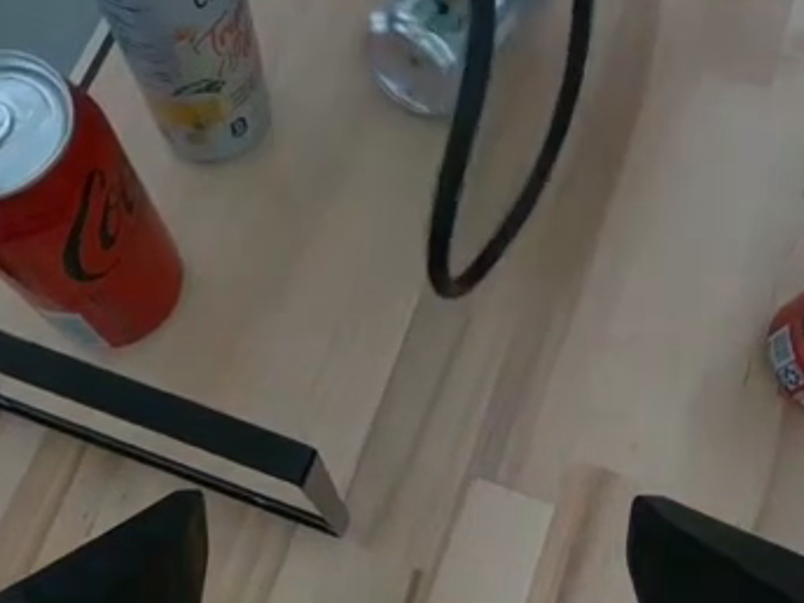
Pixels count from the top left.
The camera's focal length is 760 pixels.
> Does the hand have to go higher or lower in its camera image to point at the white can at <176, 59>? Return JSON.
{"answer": "up"}
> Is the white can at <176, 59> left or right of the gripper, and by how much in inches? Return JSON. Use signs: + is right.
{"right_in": -3.4}
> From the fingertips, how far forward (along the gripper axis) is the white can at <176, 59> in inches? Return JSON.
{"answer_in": 9.0}
